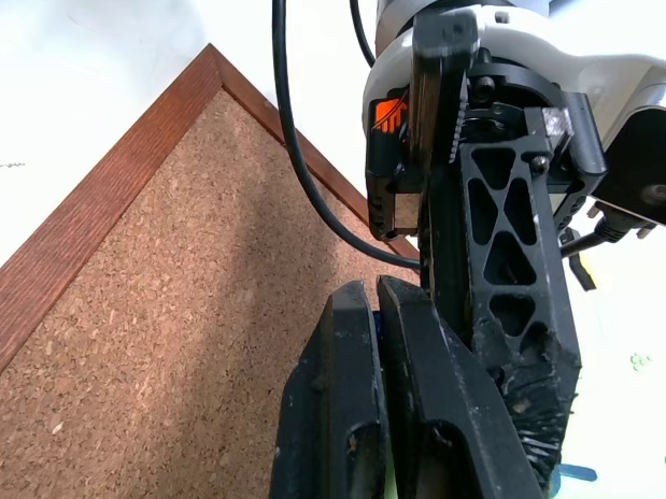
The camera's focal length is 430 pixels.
Q: distance from camera to the spot at 246,85?
A: ~22.8 cm.
Q: Tell me the distance from the viewpoint to the spot at 561,222.
A: ~11.4 cm.
Q: How far back from the lens is the spot at 369,91?
A: ~12.2 cm.
Q: Compare the depth of the spot at 435,398 and the spot at 590,161. Which is farther?
A: The spot at 590,161.
